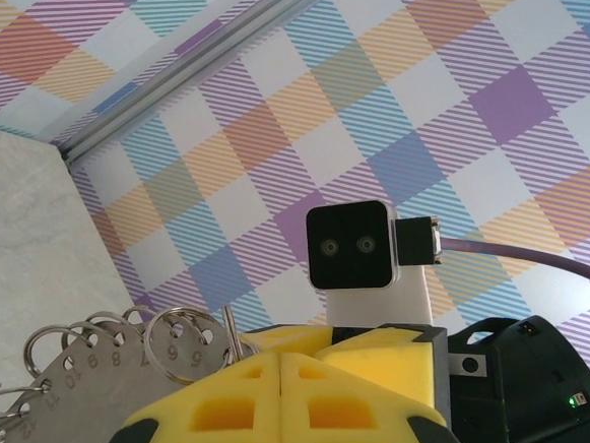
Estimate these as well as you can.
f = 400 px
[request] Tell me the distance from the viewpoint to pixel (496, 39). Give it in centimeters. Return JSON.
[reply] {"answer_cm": 61.0}
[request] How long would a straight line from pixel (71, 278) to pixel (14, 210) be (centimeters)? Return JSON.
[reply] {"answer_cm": 11.3}
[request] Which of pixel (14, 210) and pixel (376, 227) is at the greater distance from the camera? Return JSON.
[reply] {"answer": "pixel (14, 210)"}
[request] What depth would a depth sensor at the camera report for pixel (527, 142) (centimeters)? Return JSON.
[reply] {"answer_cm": 60.0}
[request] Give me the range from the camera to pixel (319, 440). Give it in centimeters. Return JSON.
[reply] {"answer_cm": 5.8}
